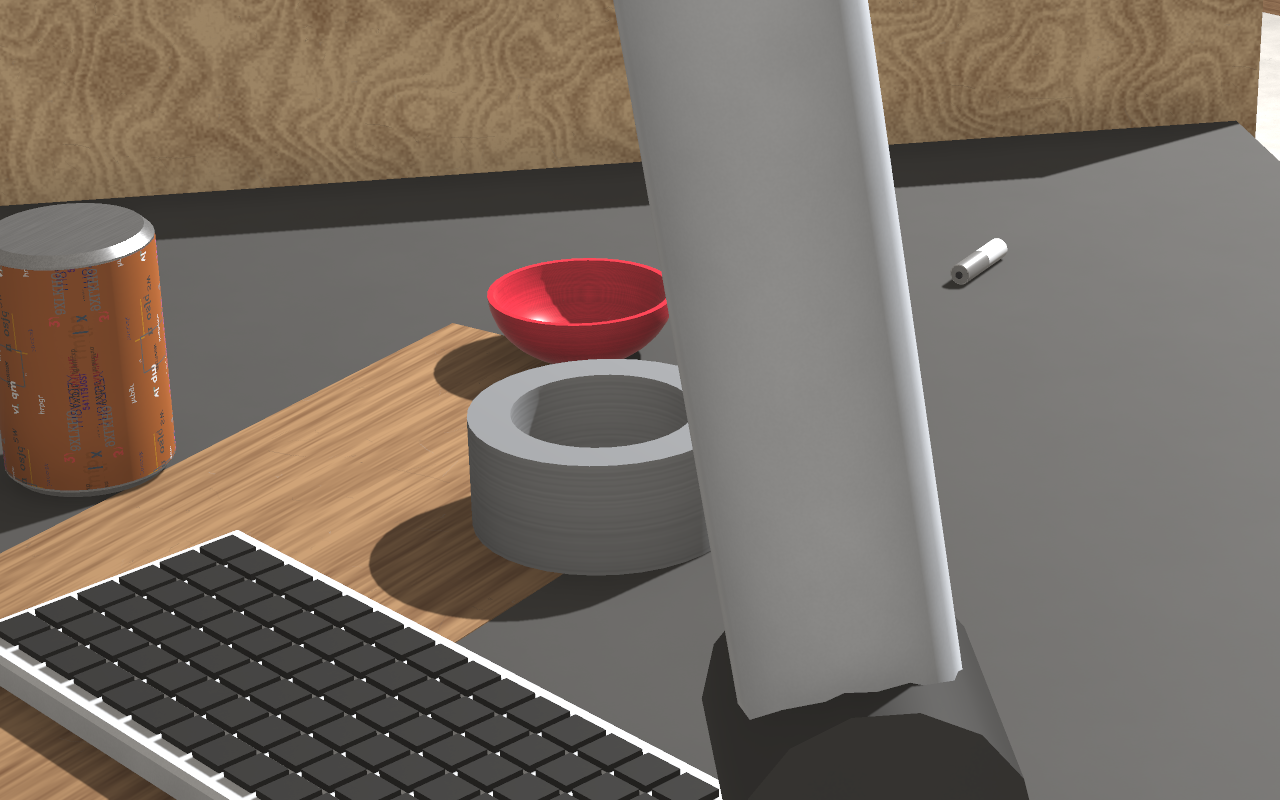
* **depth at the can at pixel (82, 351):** 1.23 m
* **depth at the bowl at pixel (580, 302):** 1.43 m
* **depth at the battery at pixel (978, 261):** 1.47 m
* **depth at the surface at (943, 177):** 1.62 m
